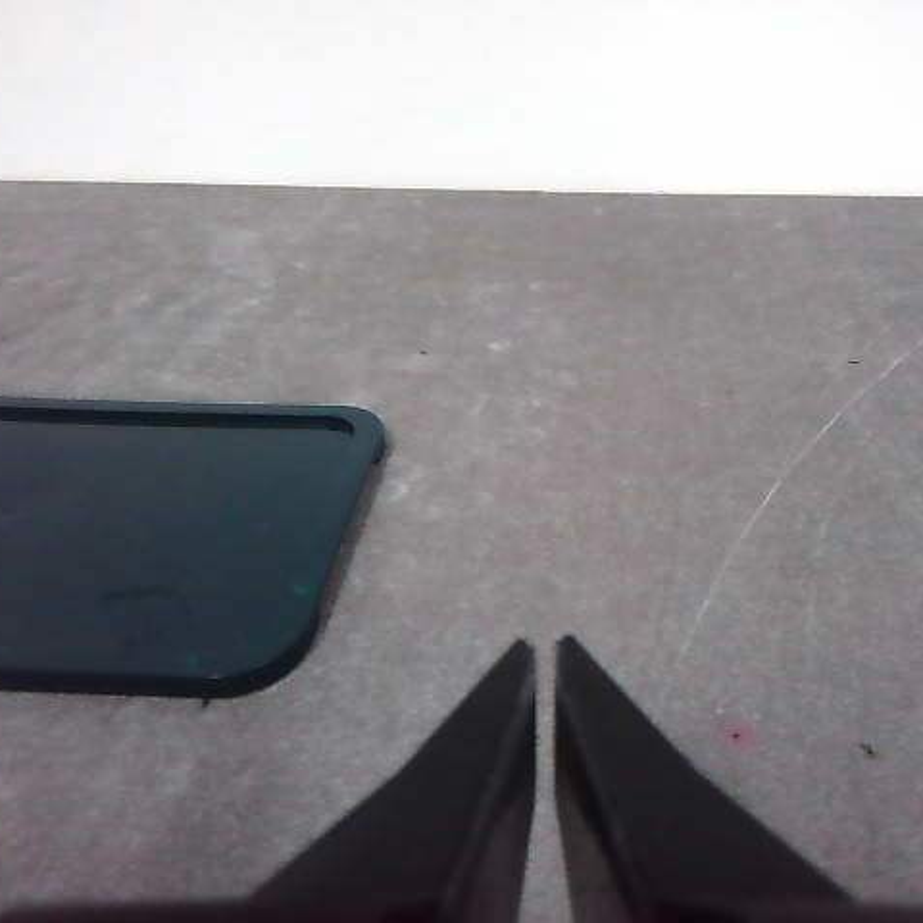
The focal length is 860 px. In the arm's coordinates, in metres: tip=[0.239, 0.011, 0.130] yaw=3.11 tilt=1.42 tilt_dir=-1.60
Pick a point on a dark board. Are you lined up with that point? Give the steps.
Dark board: at (120, 548)
Going straight down, the gripper lands: below the picture
Offset right in the picture ≈ -0.158 m
Offset up in the picture ≈ 0.167 m
Picture right, in the arm's axes = (cos(yaw), sin(yaw)) = (cos(3.11), sin(3.11)) = (-1.000, 0.032)
Picture up, in the arm's axes = (-sin(yaw), cos(yaw)) = (-0.032, -1.000)
Move = offset right × picture right + offset up × picture up = -0.158 × (-1.000, 0.032) + 0.167 × (-0.032, -1.000) = (0.153, -0.172) m
Target = tip + move = (0.239, 0.011) + (0.153, -0.172) = (0.392, -0.161) m
Length of the move = √(0.153² + (-0.172)²) = 0.230 m
Lined up (within 0.02 m)? 0.230 ≥ 0.02, so no
